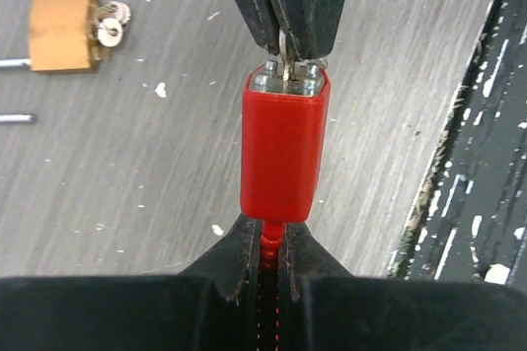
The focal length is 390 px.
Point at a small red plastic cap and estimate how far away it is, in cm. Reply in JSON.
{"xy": [282, 125], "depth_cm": 8.2}
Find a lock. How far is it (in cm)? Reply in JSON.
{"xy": [76, 30], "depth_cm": 26.4}
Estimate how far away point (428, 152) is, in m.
0.26
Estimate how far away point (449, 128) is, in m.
0.26
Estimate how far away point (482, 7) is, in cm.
25.7
